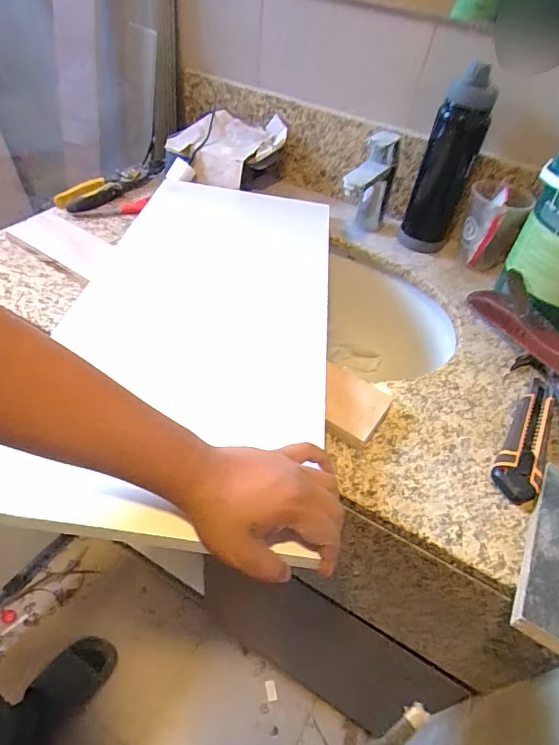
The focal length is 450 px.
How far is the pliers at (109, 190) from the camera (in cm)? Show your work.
Opposite edges: (55, 205), (163, 164)
Actual size parallel to the image plane ≈ 20.7 cm
Size in the image = √((163 − 55)² + (205 − 164)²) = 116 px
Depth = focal length × actual size ÷ size in the image = 450 × 20.7 ÷ 116 = 80.3 cm
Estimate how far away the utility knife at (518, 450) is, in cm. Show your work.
Opposite edges: (549, 392), (508, 501)
Actual size parallel to the image plane ≈ 13.2 cm
Size in the image = √((549 − 508)² + (501 − 392)²) = 116 px
Depth = focal length × actual size ÷ size in the image = 450 × 13.2 ÷ 116 = 51.2 cm
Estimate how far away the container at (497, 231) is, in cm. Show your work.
Opposite edges: (505, 182), (478, 270)
Actual size parallel to the image plane ≈ 15.2 cm
Size in the image = √((505 − 478)² + (270 − 182)²) = 92 px
Depth = focal length × actual size ÷ size in the image = 450 × 15.2 ÷ 92 = 74.3 cm
